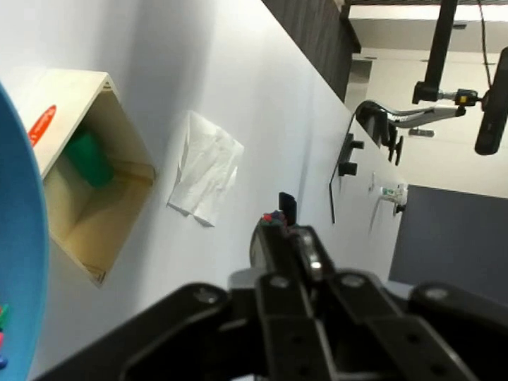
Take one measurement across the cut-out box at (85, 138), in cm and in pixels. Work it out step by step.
Physical size ≈ 16.7 cm
Edges: (68, 70), (116, 256)
Size in the image = √((116 − 68)² + (256 − 70)²) = 192 px
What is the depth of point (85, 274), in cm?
45.5
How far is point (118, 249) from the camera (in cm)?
46.9
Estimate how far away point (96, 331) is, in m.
0.559
